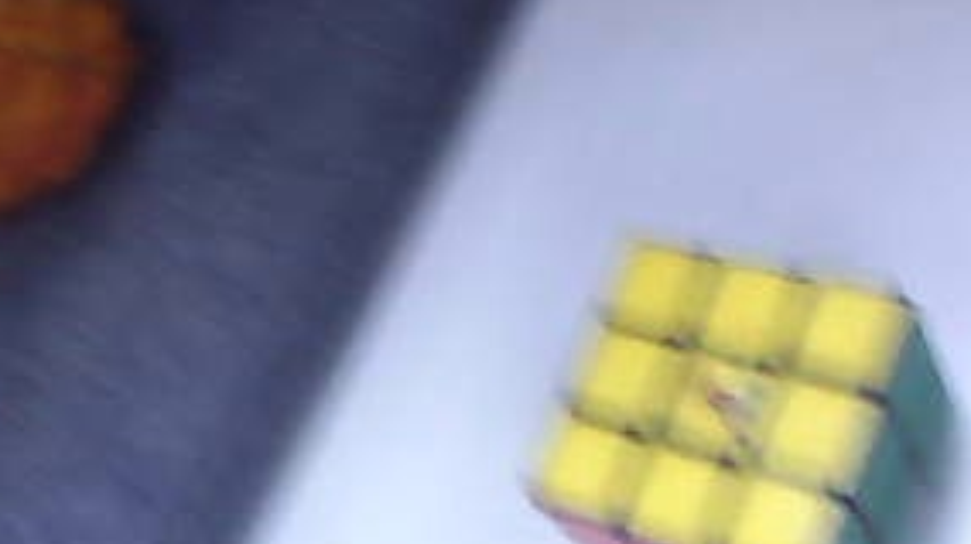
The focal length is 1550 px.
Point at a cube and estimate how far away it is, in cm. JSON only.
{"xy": [750, 439], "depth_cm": 27.8}
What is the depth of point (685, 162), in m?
0.370
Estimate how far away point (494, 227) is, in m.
0.386
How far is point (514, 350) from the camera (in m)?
0.371
